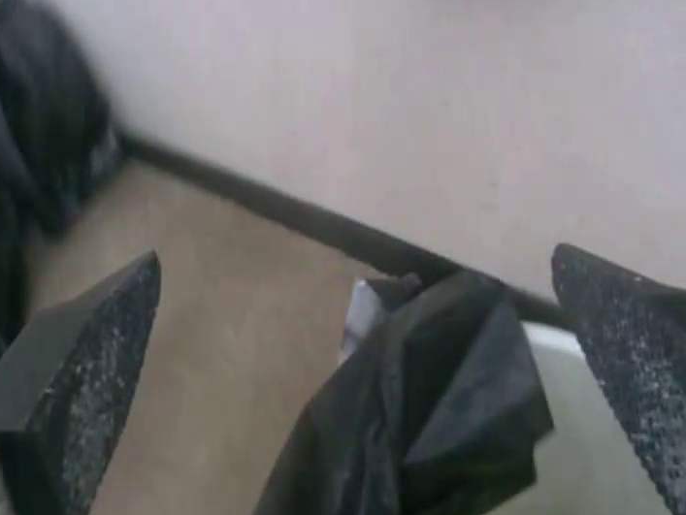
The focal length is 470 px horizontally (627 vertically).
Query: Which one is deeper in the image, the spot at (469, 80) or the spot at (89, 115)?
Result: spot at (89, 115)
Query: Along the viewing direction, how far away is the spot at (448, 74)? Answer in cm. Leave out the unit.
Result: 48.6
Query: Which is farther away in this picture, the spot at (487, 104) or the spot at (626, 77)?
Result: spot at (487, 104)
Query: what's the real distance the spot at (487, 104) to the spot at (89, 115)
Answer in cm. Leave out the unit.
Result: 50.9
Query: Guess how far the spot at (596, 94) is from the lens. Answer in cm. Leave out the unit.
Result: 42.4
